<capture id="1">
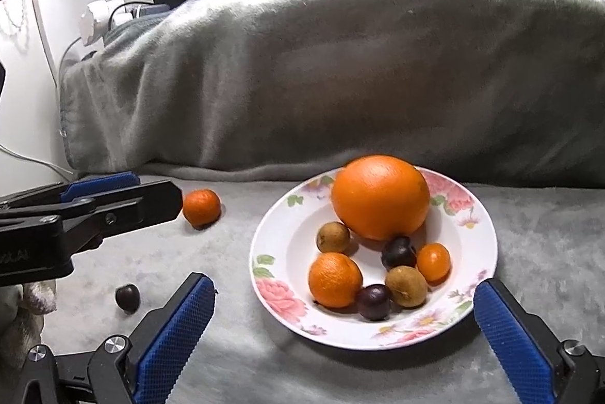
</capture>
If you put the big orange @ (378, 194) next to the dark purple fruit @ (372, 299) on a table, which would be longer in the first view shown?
big orange
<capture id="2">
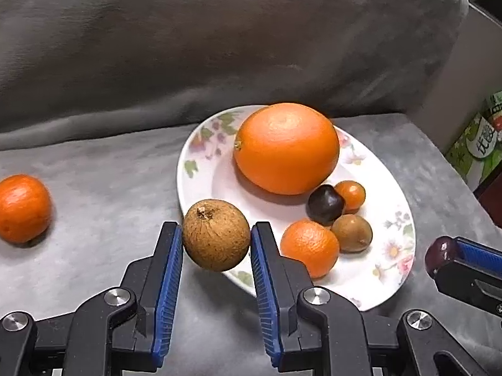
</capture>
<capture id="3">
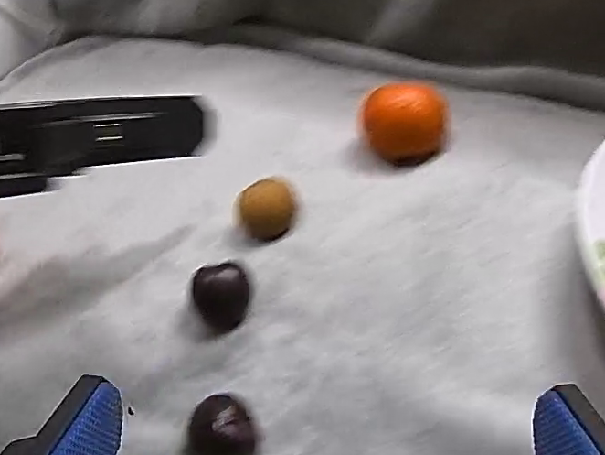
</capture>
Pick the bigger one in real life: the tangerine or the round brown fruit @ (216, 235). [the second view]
tangerine
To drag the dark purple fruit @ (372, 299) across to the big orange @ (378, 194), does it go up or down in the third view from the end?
up
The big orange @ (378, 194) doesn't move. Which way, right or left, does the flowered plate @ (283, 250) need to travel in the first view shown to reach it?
right
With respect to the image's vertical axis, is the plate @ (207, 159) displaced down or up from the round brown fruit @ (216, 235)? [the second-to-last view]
up
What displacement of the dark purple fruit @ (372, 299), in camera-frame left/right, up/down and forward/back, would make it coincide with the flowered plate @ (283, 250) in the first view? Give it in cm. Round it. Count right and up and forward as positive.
-6, +2, +5
